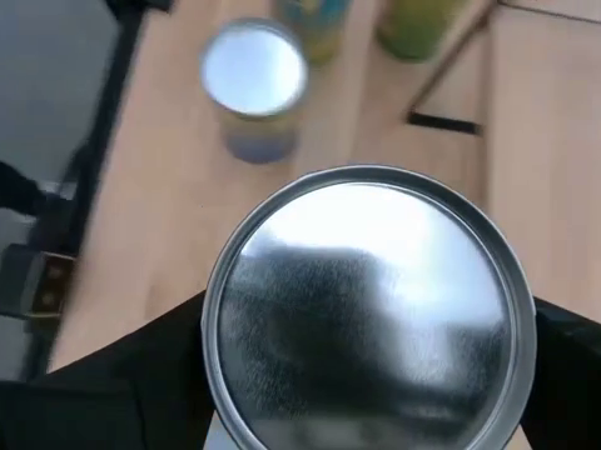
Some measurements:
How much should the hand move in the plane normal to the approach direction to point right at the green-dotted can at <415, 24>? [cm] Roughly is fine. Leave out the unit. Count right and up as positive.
(6, 10)
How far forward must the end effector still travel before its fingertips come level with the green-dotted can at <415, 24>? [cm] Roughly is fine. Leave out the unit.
27
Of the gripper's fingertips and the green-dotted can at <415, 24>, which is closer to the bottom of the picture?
the gripper's fingertips
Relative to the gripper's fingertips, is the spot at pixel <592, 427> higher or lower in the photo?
lower
